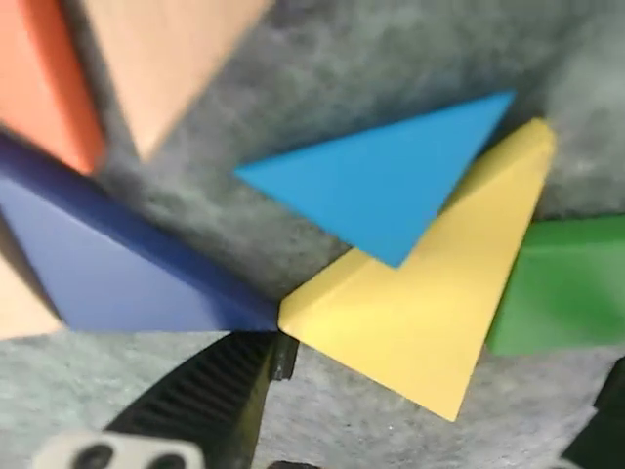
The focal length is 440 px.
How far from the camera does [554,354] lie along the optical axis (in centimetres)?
12.2

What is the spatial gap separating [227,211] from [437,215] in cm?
4.2

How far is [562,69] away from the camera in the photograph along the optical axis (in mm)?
72

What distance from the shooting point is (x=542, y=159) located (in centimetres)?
7.6

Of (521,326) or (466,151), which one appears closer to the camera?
(466,151)

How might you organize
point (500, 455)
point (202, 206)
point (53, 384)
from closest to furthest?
1. point (202, 206)
2. point (53, 384)
3. point (500, 455)

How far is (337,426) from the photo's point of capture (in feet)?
0.477

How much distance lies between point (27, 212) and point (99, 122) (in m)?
0.022

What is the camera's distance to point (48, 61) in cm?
6.7

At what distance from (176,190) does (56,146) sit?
21 millimetres

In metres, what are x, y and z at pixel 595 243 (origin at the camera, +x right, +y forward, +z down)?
(0.056, 0.091, 0.002)

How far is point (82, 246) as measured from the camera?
8.8cm

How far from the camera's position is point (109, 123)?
3.09 inches

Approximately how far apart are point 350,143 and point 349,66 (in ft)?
0.040

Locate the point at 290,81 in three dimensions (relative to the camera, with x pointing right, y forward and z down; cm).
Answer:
(-0.5, 7.3, -2.5)

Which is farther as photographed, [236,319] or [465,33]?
[236,319]

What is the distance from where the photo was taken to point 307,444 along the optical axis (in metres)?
0.154
